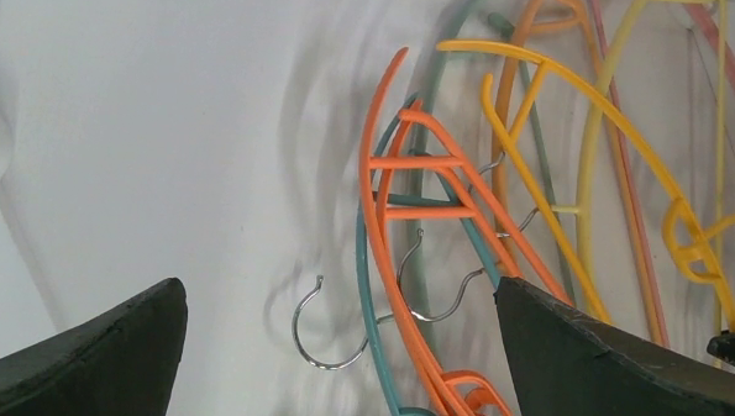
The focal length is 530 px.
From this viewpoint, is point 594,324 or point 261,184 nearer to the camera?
point 594,324

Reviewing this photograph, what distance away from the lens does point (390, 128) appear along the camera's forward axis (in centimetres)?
33.4

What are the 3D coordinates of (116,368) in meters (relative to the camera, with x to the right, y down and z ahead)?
(-0.049, 0.031, 0.101)

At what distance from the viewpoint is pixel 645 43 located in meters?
0.416

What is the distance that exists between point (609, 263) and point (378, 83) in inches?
8.22

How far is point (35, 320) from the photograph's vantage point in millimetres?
267

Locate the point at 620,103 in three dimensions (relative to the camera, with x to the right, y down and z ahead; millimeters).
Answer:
(188, -78, 403)

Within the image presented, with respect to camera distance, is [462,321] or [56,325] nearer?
[56,325]

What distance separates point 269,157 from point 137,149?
0.251ft

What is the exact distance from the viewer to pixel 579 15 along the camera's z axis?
0.396m

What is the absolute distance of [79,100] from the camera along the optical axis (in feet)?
0.976

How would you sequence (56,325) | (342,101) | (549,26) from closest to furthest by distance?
(56,325) < (342,101) < (549,26)

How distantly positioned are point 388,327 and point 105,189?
0.614 feet

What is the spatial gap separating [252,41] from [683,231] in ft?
1.118

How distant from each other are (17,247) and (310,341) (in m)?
0.168

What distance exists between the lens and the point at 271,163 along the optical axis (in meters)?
0.324

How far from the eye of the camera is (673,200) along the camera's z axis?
0.398 meters

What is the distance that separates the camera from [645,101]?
0.409 metres

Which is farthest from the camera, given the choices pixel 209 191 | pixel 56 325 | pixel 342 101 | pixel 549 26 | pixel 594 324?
pixel 549 26

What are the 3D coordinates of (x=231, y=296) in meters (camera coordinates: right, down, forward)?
(-0.080, 0.052, 0.308)

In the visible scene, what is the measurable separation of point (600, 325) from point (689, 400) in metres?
0.040

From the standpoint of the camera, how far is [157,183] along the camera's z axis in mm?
304
